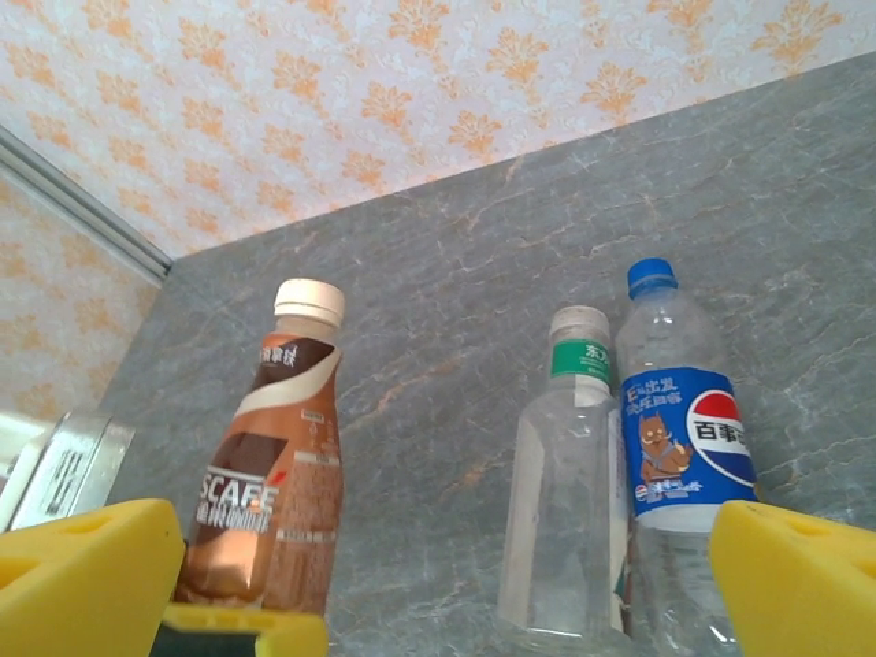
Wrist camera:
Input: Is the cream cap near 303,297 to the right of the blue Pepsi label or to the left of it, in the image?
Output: Left
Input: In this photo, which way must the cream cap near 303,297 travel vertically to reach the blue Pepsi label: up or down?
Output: Down
